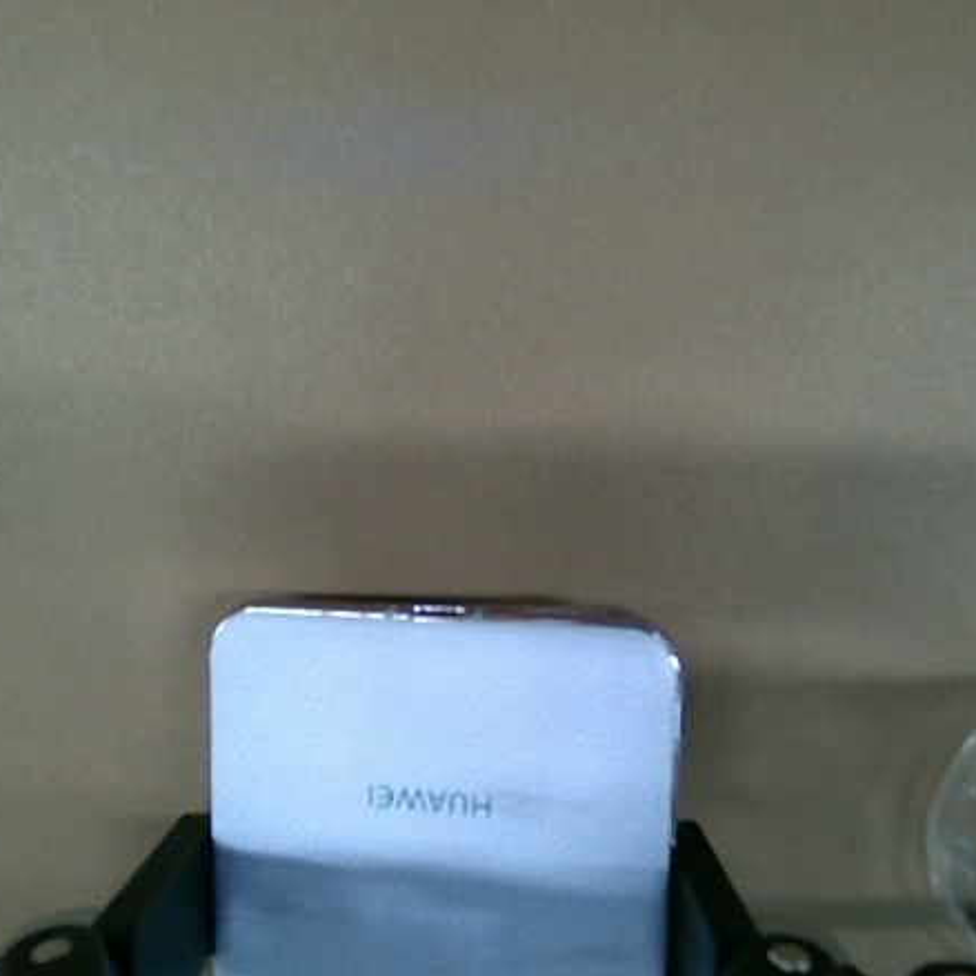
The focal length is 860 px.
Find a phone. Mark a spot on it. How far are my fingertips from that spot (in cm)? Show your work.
Where the fingertips would meet: pixel (449, 850), depth ≈ 16.4 cm
Phone: pixel (447, 772), depth ≈ 13.6 cm
Ahead = object depth − fingertip depth = 13.6 − 16.4 = -2.8 cm
Right of the fingertips ≈ 0.2 cm
Down from the fingertips ≈ -2.2 cm
Total distance = √(ahead² + right² + down²) = √((-2.8)² + 0.2² + (-2.2)²) = 3.6 cm
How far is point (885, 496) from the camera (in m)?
0.156
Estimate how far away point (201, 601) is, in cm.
15.2
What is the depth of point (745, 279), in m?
0.149
